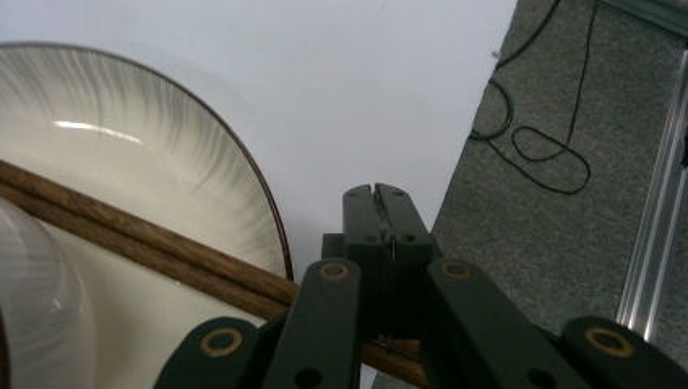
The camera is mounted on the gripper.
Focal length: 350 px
Prompt: What distance is the plate at [164, 136] from the camera at?
a: 7.8 centimeters
b: 13.7 centimeters
c: 24.1 centimeters
d: 42.2 centimeters
Response: b

Prompt: From the camera's viewpoint, is the white bowl at [33, 310] closer in than the metal rail at [657, 243]?
a: No
b: Yes
Response: b

Prompt: Who's closer to the camera, pixel [70, 349] or pixel [476, 183]?
a: pixel [70, 349]
b: pixel [476, 183]
Response: a

Prompt: Where along the depth axis is pixel [275, 141], counting from the camera?
a: 15.6 centimeters
b: 23.2 centimeters
Response: a

Prompt: As seen in the photo, which lies farther from the camera: pixel [672, 114] or pixel [112, 303]?
a: pixel [112, 303]
b: pixel [672, 114]
Response: b

Prompt: Need depth of pixel [98, 86] from the camera.
a: 4.4 centimeters
b: 2.6 centimeters
c: 13.1 centimeters
d: 7.6 centimeters
Response: c

